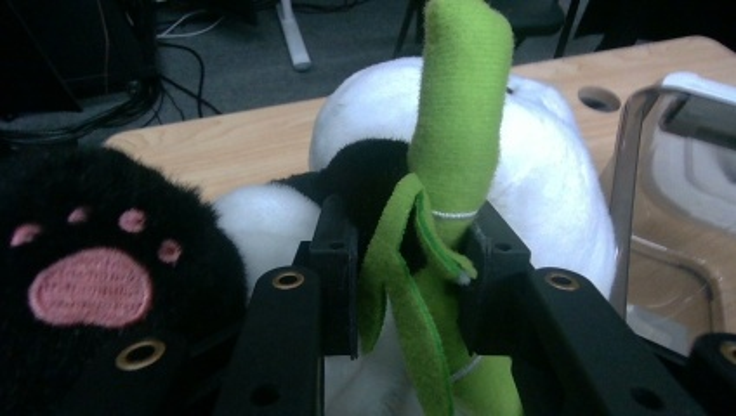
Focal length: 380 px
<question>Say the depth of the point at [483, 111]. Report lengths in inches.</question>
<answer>Roughly 2.9 inches.</answer>
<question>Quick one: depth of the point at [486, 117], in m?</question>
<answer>I'd estimate 0.075 metres.</answer>
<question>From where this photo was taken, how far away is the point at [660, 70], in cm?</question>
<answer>The camera is 48.6 centimetres from the point at [660, 70].</answer>
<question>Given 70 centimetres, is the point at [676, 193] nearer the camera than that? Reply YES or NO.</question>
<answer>YES</answer>
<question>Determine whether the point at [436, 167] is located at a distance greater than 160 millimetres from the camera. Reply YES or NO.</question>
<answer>NO</answer>
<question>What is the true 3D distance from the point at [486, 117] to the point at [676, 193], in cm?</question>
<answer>My estimate is 39.9 centimetres.</answer>
